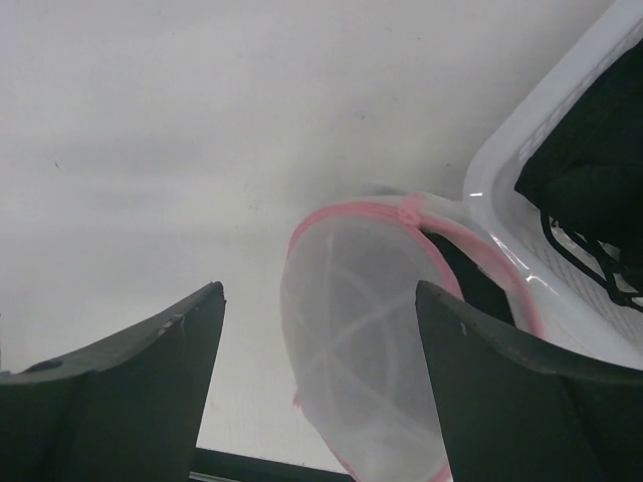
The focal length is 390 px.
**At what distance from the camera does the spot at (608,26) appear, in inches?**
7.2in

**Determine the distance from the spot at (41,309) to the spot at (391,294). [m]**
0.398m

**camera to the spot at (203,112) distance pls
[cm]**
35.3cm

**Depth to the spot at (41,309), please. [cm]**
41.2cm

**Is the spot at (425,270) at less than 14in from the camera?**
Yep

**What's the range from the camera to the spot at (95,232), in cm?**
38.9cm

